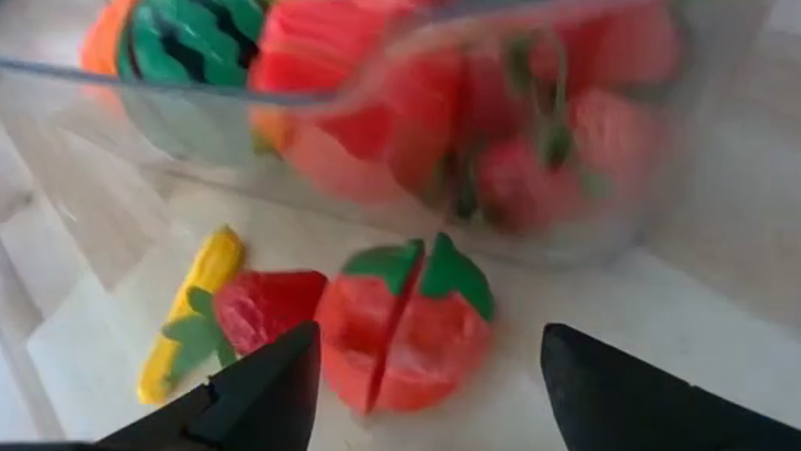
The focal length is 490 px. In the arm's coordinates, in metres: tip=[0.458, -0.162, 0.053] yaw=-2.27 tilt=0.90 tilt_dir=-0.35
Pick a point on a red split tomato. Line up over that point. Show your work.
Red split tomato: at (407, 329)
Spot straight below the gripper: (433, 343)
Gap right in the image ~ -0.005 m
Gap up in the image ~ 0.003 m
Image right, in the arm's axes = (cos(yaw), sin(yaw)) = (cos(-2.27), sin(-2.27)) = (-0.644, -0.765)
Image up, in the arm's axes = (-sin(yaw), cos(yaw)) = (0.765, -0.644)
Move = gap right * image right + gap up * image up = -0.005 * (-0.644, -0.765) + 0.003 * (0.765, -0.644) = (0.006, 0.002) m
Goal = tip + move = (0.458, -0.162) + (0.006, 0.002) = (0.464, -0.160) m
Length of the move = sqrt(0.006**2 + 0.002**2) = 0.006 m
Lined up before the move (within 0.02 m)? 0.006 < 0.02, so yes
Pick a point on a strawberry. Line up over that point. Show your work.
Strawberry: at (263, 307)
Spot straight below the gripper: (433, 343)
Gap right in the image ~ -0.052 m
Gap up in the image ~ 0.019 m
Image right, in the arm's axes = (cos(yaw), sin(yaw)) = (cos(-2.27), sin(-2.27)) = (-0.644, -0.765)
Image up, in the arm's axes = (-sin(yaw), cos(yaw)) = (0.765, -0.644)
Move = gap right * image right + gap up * image up = -0.052 * (-0.644, -0.765) + 0.019 * (0.765, -0.644) = (0.048, 0.028) m
Goal = tip + move = (0.458, -0.162) + (0.048, 0.028) = (0.506, -0.134) m
Length of the move = sqrt(0.048**2 + 0.028**2) = 0.056 m
Lined up before the move (within 0.02 m)? 0.056 >= 0.02, so no
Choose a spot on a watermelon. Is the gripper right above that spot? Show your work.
Watermelon: at (195, 24)
Spot straight below the gripper: (433, 343)
Gap right in the image ~ -0.055 m
Gap up in the image ~ 0.092 m
Image right, in the arm's axes = (cos(yaw), sin(yaw)) = (cos(-2.27), sin(-2.27)) = (-0.644, -0.765)
Image up, in the arm's axes = (-sin(yaw), cos(yaw)) = (0.765, -0.644)
Move = gap right * image right + gap up * image up = -0.055 * (-0.644, -0.765) + 0.092 * (0.765, -0.644) = (0.106, -0.017) m
Goal = tip + move = (0.458, -0.162) + (0.106, -0.017) = (0.564, -0.179) m
Length of the move = sqrt(0.106**2 + (-0.017)**2) = 0.107 m
Lined up (within 0.02 m)? 0.107 >= 0.02, so no
